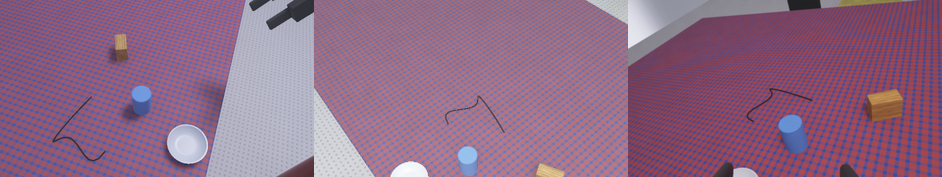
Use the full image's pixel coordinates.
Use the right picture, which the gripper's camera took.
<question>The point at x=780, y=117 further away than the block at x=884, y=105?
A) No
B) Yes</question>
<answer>B</answer>
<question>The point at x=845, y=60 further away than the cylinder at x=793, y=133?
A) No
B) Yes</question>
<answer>B</answer>
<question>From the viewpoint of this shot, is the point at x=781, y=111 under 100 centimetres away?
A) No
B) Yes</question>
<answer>B</answer>
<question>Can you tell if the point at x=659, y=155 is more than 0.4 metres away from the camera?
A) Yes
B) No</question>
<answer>A</answer>
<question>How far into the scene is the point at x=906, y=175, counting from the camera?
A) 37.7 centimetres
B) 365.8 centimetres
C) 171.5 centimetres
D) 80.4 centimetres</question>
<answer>A</answer>
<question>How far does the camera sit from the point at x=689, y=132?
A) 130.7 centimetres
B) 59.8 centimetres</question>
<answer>B</answer>
